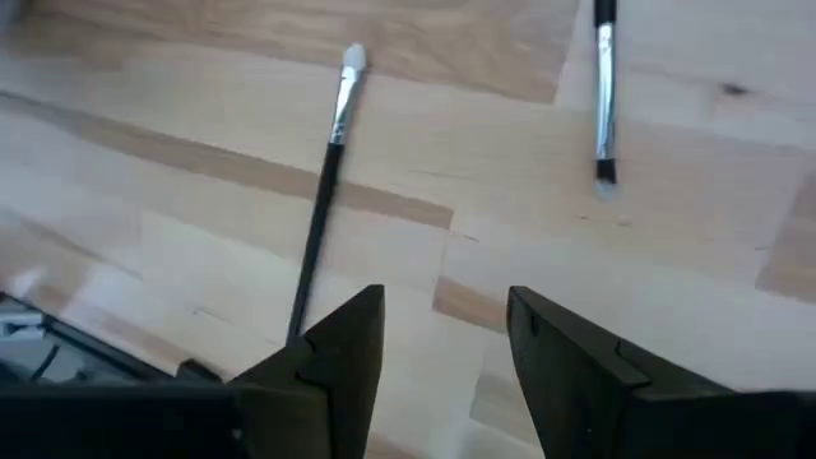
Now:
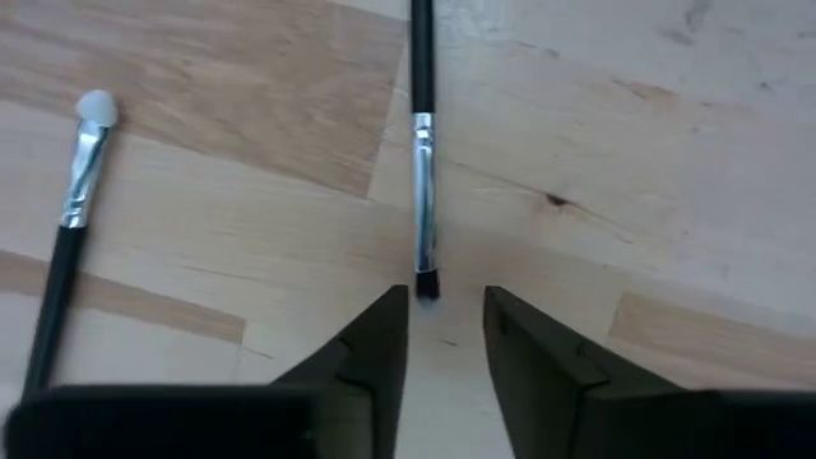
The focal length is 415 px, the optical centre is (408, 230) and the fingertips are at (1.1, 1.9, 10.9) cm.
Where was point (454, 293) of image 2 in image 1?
[633, 181]
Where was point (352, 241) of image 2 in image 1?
[540, 141]
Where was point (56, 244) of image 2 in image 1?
[326, 158]
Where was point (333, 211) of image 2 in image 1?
[525, 118]
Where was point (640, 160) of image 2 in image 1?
out of view
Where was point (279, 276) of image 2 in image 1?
[479, 173]
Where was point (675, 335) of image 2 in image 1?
out of view
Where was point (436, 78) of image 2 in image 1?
out of view
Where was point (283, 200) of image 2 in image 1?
[485, 113]
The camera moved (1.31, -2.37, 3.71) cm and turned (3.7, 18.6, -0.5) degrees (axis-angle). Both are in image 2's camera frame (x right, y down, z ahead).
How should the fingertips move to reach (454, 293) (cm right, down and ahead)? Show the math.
Match in image 1: (633, 181)
Lens distortion: small
Without the rotation = (633, 181) rotated by (-3.7, -18.6, 0.5) degrees = (480, 213)
Shift in y = 213 - 293 = -80 px
Pixels from centre = 213 - 230 = -17 px
Depth = (focal length · move down - pixels from centre · move ahead) / shift = (415 · (-2.37) - (-17) · 3.71) / (-80) = (-983.55 - (-63.07)) / (-80) = -920.48 / (-80) = 11.5 cm
Right of the camera = (x - centre x) · depth / focal length = (454 - 408) · 11.5 / 415 = 1.3 cm
Down from the camera = (y - centre y) · depth / focal length = (293 - 230) · 11.5 / 415 = 1.7 cm
From the fingertips = (right, down, depth) - fingertips = (1.3, 1.7, 11.5) - (1.1, 1.9, 10.9) = (0.2, -0.2, 0.6) cm
Is that point where the fingertips would close? maybe
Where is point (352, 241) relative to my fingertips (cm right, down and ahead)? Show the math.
Match in image 1: (540, 141)
Lens distortion: small
Without the rotation = (540, 141) rotated by (-3.7, -18.6, 0.5) degrees = (401, 173)
Shift in y = 173 - 241 = -68 px
Pixels from centre = 173 - 230 = -57 px
Depth = (focal length · move down - pixels from centre · move ahead) / shift = (415 · (-2.37) - (-57) · 3.71) / (-68) = (-983.55 - (-211.47)) / (-68) = -772.08 / (-68) = 11.4 cm
Right of the camera = (x - centre x) · depth / focal length = (352 - 408) · 11.4 / 415 = -1.5 cm
Down from the camera = (y - centre y) · depth / focal length = (241 - 230) · 11.4 / 415 = 0.3 cm
From the fingertips = (right, down, depth) - fingertips = (-1.5, 0.3, 11.4) - (1.1, 1.9, 10.9) = (-2.6, -1.6, 0.5) cm
Is that point where the fingertips would close? maybe
